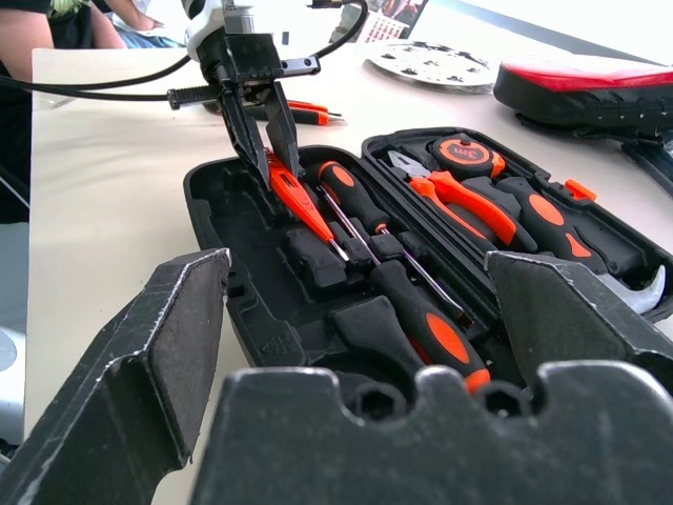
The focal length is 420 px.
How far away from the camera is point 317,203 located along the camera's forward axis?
12.04 inches

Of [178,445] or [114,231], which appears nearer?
[178,445]

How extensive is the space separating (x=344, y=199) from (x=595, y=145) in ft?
1.226

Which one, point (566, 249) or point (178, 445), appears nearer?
point (178, 445)

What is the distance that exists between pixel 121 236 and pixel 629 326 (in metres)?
0.281

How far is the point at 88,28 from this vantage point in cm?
83.4

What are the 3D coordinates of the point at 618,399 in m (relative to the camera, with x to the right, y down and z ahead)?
(0.032, 0.017, 0.047)

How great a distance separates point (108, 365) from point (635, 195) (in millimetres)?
491

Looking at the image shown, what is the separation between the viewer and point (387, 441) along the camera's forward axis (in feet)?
0.142

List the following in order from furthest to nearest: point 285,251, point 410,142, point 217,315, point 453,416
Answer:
point 410,142, point 285,251, point 217,315, point 453,416

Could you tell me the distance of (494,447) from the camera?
4.2cm

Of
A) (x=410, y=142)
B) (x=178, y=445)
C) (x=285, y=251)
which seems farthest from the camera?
(x=410, y=142)

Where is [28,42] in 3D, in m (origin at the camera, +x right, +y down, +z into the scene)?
(-0.510, -0.342, 0.695)

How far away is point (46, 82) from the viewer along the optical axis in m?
0.437

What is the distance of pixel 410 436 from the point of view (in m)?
0.044

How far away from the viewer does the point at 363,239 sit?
26.6cm

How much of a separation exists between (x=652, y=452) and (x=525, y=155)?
0.470 meters

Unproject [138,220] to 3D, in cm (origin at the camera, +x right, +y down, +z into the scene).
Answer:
(-13.4, -1.8, 28.7)

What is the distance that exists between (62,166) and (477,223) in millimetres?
324

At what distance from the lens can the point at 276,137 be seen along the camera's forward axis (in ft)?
1.017

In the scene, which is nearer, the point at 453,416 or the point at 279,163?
the point at 453,416

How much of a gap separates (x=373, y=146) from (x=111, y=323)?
33.0 cm

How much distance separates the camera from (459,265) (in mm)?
252
